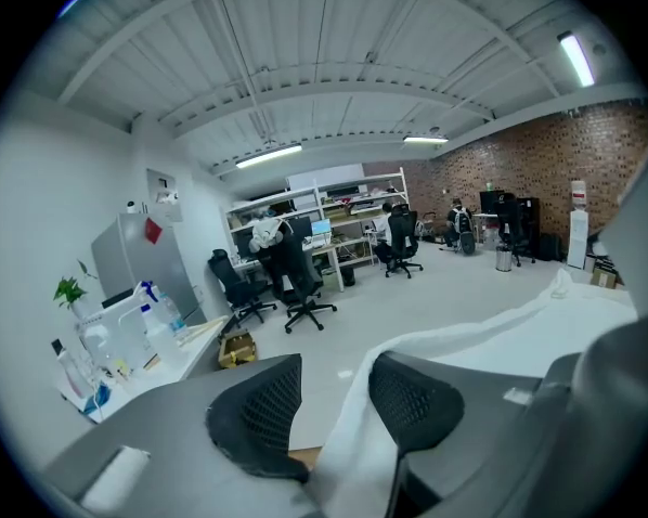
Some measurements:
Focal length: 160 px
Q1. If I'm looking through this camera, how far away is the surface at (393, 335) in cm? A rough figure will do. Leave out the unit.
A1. 130

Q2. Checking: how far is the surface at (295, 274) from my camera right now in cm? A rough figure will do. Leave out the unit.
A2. 157

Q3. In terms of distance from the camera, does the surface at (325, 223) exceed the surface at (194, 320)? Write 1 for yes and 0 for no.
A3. 1

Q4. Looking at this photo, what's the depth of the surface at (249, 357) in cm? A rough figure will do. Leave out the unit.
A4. 120

